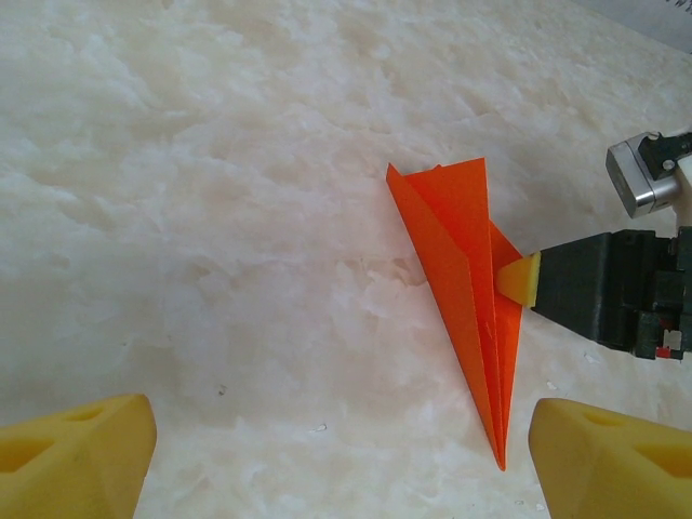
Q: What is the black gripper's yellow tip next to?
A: It is up against the right side of the folded orange paper.
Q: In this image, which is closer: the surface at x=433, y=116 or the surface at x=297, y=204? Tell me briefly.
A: Going with the surface at x=297, y=204.
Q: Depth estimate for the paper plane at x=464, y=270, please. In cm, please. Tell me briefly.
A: Depth: 26 centimeters.
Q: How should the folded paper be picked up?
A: Pinch it lightly so the folds aren't crushed.
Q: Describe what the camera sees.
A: A folded piece of bright paper lies on a pale, marbled surface, and a black robot gripper with a yellow tip reaches it from the right. Two yellow fingertips show at the lower corners of the view. A bit of something light with dark printing is visible in the top right corner.
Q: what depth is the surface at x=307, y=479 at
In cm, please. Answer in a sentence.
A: I'd estimate 22 centimeters.
